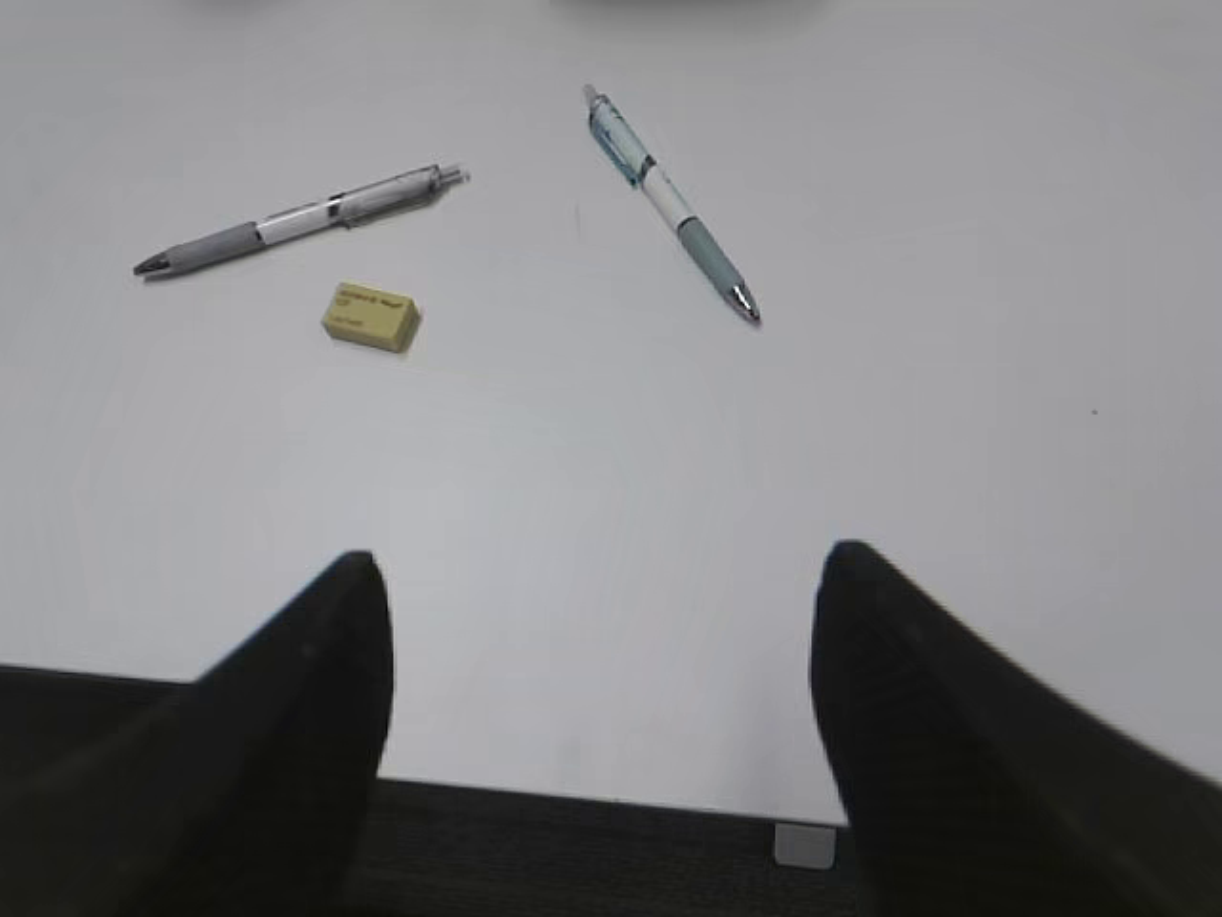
Give the depth of the grey pen at [304, 216] relative to the camera.
[A] 40.8 cm [B] 9.8 cm [C] 20.0 cm [D] 83.2 cm
Answer: A
wondering how long the eraser is
[A] 5.4 cm [B] 3.7 cm
Answer: B
For a two-finger grasp, how wide is the eraser?
Answer: 2.4 cm
i need the depth for the eraser
[A] 19.2 cm [B] 38.3 cm [C] 27.1 cm
Answer: B
What distance separates the blue-tinted pen at [673, 201] from the camera?
[A] 25.3 cm [B] 65.7 cm [C] 40.8 cm
Answer: C
